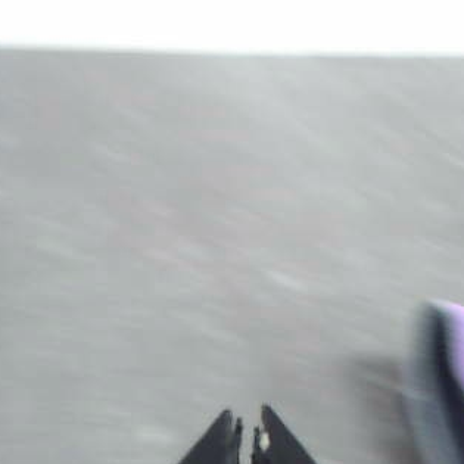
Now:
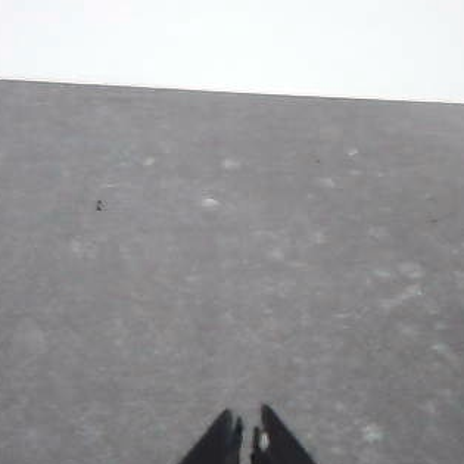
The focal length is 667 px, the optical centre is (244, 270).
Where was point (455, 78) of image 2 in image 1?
[230, 25]
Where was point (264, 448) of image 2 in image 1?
on the gripper
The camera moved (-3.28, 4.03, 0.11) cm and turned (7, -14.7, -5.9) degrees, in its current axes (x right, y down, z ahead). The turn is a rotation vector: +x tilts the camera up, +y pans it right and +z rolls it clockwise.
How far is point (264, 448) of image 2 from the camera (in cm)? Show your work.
Match in image 1: it moves with the camera, so can't triangulate
Estimated depth ≈ 10.9 cm
